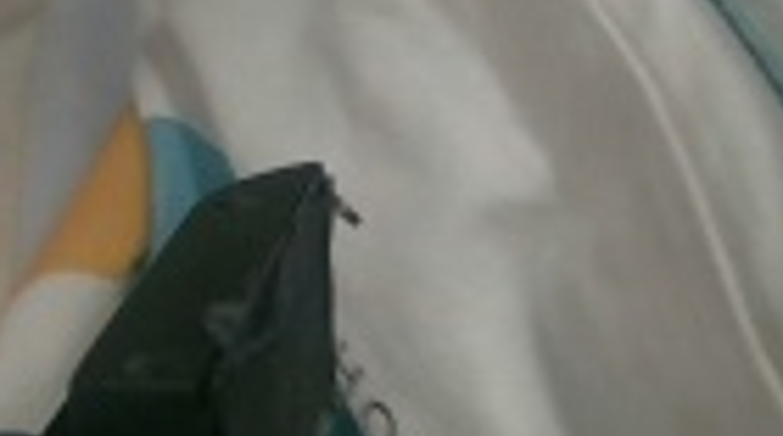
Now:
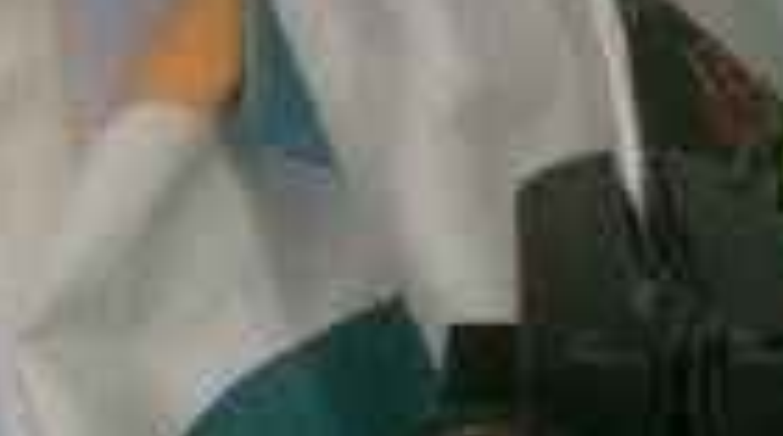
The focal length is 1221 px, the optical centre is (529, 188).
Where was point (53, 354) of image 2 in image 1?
out of view
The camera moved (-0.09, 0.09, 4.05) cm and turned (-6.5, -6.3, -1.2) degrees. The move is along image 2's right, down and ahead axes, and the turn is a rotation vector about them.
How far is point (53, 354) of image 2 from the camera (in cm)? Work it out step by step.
Match in image 1: out of view, so can't triangulate
Depth ~ 21.7 cm
